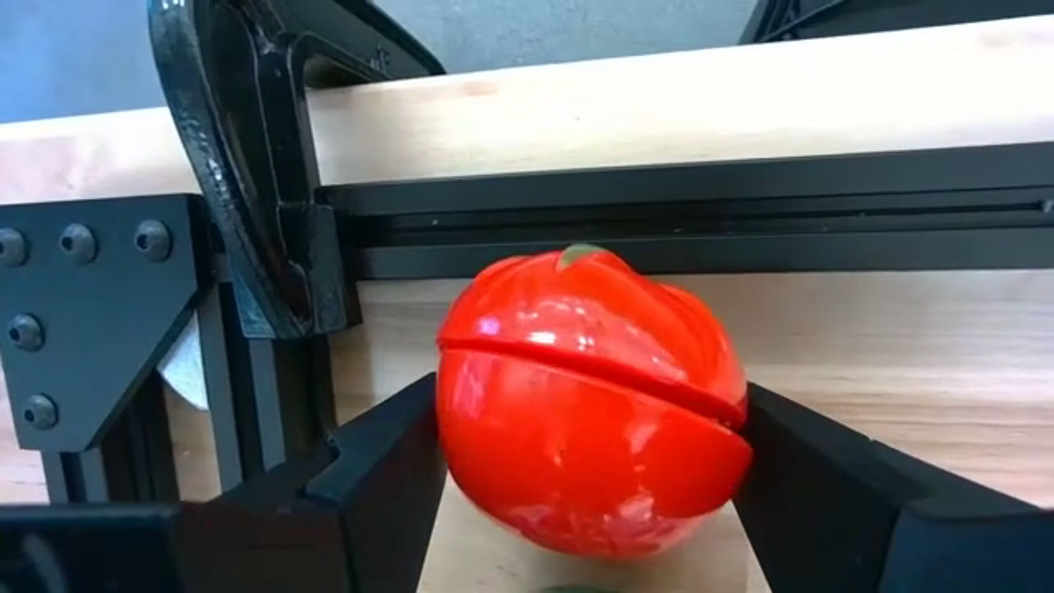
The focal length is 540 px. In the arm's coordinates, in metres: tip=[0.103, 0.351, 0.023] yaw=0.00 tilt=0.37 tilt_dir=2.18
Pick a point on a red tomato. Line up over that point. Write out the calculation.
Red tomato: at (588, 401)
Spot straight below the gripper: (580, 395)
Offset right in the image ≈ 0.006 m
Offset up in the image ≈ 0.007 m
Image right, in the arm's axes = (cos(yaw), sin(yaw)) = (cos(0.00), sin(0.00)) = (1.000, 0.000)
Image up, in the arm's axes = (-sin(yaw), cos(yaw)) = (0.000, 1.000)
Move = offset right * image right + offset up * image up = 0.006 * (1.000, 0.000) + 0.007 * (0.000, 1.000) = (0.006, 0.007) m
Target = tip + move = (0.103, 0.351) + (0.006, 0.007) = (0.109, 0.358) m
Distance to move = sqrt(0.006^2 + 0.007^2) = 0.009 m
Lined up before moving (within 0.02 m)? 0.009 < 0.02, so yes
